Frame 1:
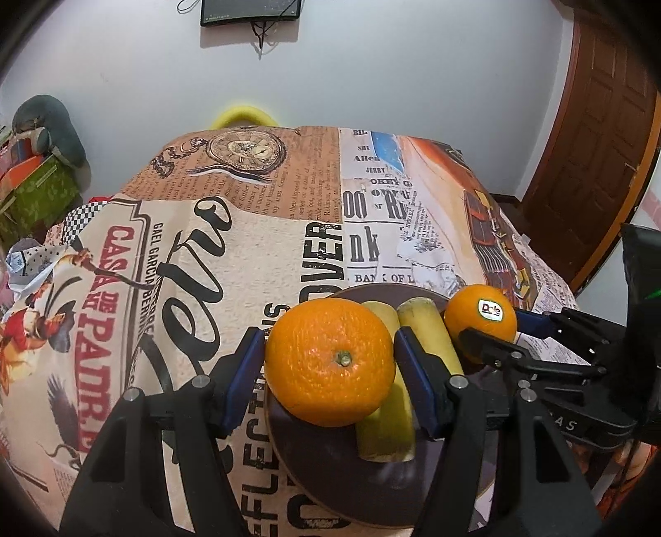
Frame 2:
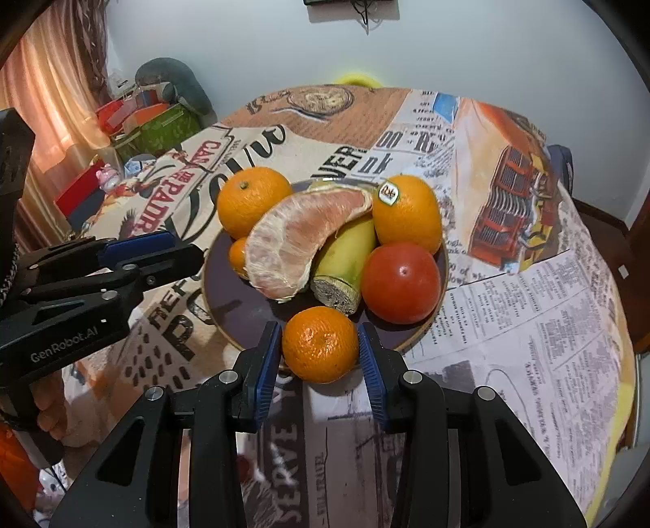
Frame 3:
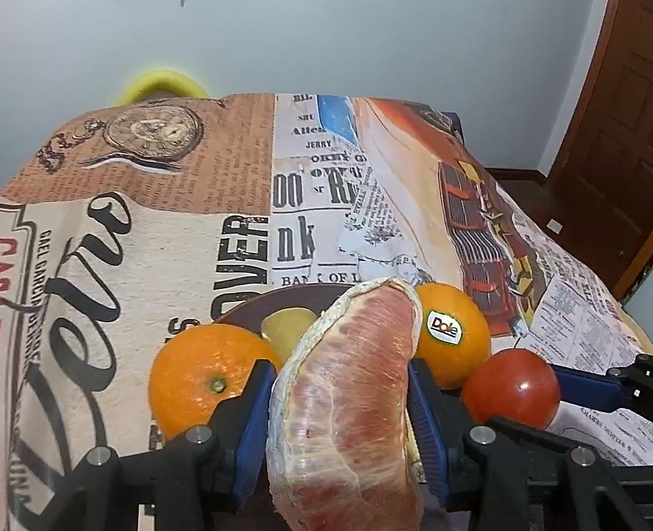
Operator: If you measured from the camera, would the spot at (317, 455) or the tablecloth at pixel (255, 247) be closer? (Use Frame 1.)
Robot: The spot at (317, 455) is the nearer one.
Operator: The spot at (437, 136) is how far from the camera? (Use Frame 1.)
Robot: Maybe 1237 mm.
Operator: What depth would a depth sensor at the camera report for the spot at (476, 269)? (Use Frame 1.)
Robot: Maybe 264 mm.
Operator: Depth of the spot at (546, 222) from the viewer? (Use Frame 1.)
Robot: Roughly 1442 mm.
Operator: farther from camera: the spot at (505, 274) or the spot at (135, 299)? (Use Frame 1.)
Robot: the spot at (505, 274)
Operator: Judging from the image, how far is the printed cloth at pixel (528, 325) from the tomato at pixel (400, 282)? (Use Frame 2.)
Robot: approx 121 mm
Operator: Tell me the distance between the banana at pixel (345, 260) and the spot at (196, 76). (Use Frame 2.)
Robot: Approximately 1637 mm.
